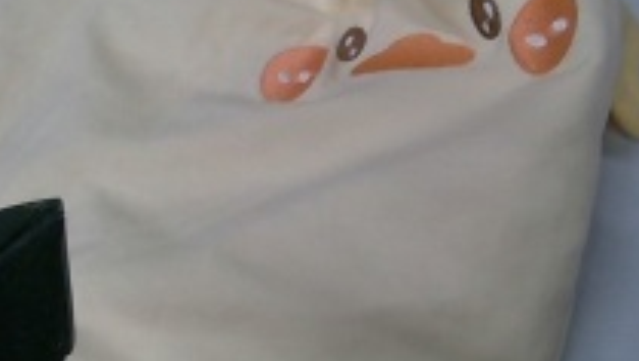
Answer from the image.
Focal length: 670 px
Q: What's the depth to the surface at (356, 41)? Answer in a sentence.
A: The range from the camera to the surface at (356, 41) is 233 mm.
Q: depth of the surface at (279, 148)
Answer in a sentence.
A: The camera is separated from the surface at (279, 148) by 207 mm.
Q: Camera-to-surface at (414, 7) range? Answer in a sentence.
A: Measured from the camera, the surface at (414, 7) is 225 mm away.
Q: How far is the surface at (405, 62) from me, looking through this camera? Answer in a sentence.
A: Seen from the camera, the surface at (405, 62) lies at a depth of 215 mm.
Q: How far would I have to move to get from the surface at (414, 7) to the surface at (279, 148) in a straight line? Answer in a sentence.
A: The real-world distance between the surface at (414, 7) and the surface at (279, 148) is approximately 68 mm.
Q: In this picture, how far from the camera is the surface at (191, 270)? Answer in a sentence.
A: In this image, the depth of the surface at (191, 270) is roughly 188 mm.
